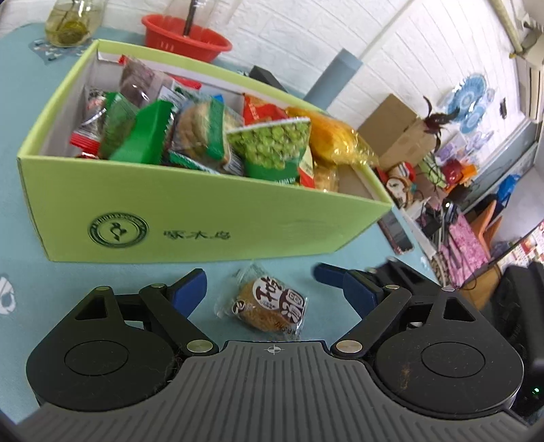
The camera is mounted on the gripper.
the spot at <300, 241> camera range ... 8.4in
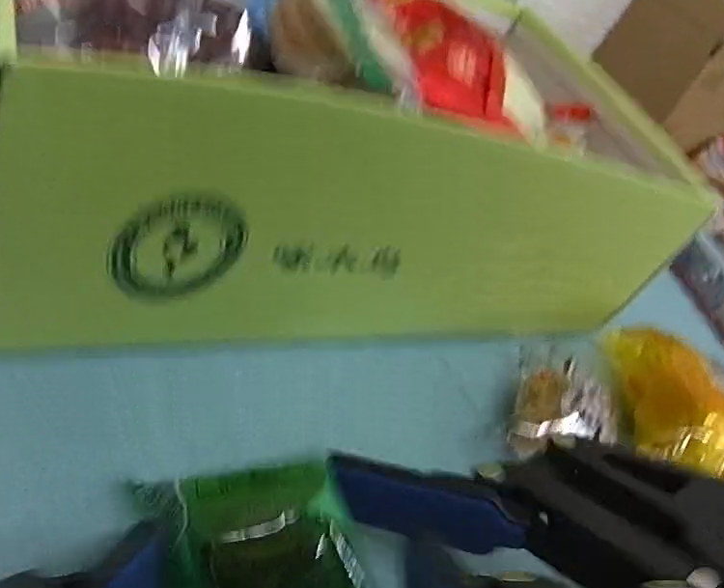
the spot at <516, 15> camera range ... 14.6in
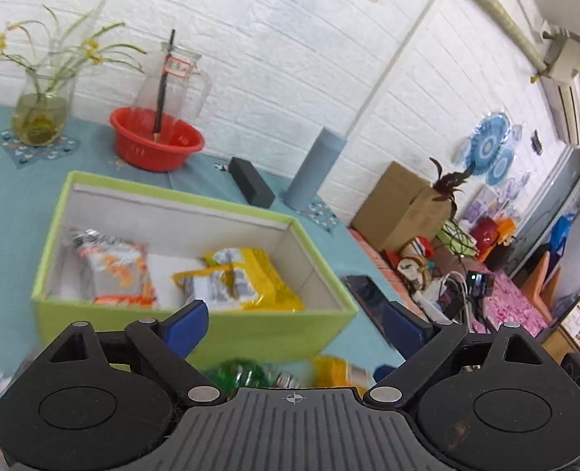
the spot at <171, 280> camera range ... 13.1in
